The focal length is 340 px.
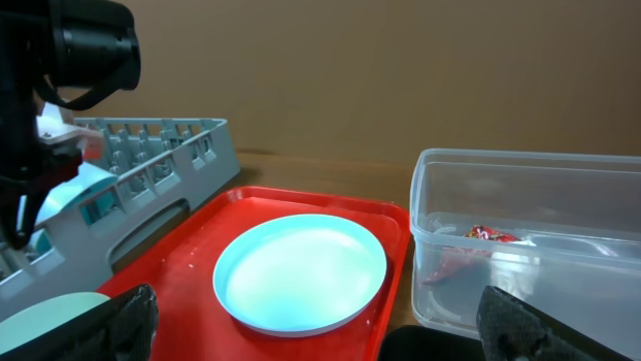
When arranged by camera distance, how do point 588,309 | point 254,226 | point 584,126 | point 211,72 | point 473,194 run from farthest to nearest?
point 211,72 → point 584,126 → point 254,226 → point 473,194 → point 588,309

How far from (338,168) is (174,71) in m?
0.414

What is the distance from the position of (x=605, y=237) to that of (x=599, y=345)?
0.414 metres

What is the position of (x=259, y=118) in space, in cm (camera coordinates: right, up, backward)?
(-12.7, 12.8, -68.8)

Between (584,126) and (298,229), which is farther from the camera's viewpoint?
(584,126)

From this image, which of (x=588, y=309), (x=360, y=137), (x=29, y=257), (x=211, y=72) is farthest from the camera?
(x=211, y=72)

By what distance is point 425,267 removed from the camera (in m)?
0.280

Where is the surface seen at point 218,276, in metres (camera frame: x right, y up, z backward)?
(-0.108, -0.103, -0.355)

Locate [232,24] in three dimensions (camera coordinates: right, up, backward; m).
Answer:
(-0.165, 0.292, -0.618)

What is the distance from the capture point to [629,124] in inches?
18.80

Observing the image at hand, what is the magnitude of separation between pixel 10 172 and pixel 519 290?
381mm

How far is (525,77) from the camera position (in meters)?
0.498

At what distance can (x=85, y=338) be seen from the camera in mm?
66

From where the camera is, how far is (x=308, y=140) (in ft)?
2.204

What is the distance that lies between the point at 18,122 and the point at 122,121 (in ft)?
1.609

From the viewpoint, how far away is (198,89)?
0.709 meters

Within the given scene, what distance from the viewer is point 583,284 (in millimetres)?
227

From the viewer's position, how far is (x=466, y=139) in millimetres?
566

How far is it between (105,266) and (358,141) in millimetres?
444

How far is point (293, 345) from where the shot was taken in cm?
29.2

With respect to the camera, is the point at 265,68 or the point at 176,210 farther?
the point at 265,68

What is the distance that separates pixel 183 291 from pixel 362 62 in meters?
0.442

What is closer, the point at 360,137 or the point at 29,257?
the point at 29,257
